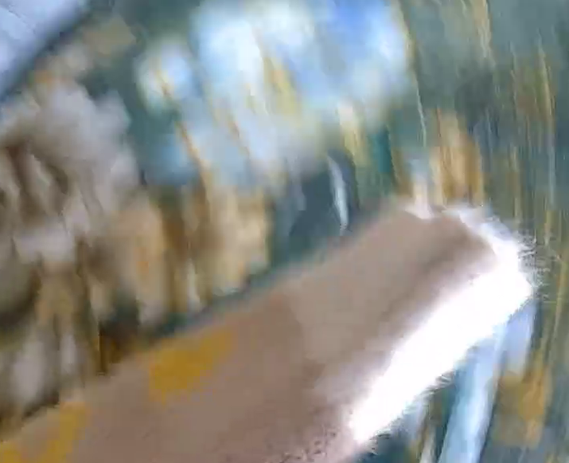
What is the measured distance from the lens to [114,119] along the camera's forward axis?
353 mm

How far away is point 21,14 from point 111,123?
25.0cm

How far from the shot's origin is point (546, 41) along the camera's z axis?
27.8cm

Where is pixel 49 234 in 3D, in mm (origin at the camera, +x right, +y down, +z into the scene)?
(-158, -3, 309)

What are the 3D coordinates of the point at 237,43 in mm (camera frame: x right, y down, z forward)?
(-29, -145, 355)

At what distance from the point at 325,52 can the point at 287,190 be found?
11.7 cm

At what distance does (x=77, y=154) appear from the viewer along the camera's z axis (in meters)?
0.35

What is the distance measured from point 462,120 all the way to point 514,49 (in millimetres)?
81

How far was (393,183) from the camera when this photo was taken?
0.25m

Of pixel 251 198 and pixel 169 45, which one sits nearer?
pixel 251 198

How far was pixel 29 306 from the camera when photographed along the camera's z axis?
0.919 feet

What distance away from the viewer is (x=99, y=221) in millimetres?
299

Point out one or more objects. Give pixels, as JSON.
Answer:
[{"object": "beige fuzzy sweater", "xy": [254, 360]}]

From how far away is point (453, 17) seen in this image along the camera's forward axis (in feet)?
1.01

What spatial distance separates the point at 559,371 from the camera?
0.18 meters

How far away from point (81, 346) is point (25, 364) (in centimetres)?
4.4

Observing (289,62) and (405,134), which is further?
(289,62)

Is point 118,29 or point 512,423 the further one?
point 118,29
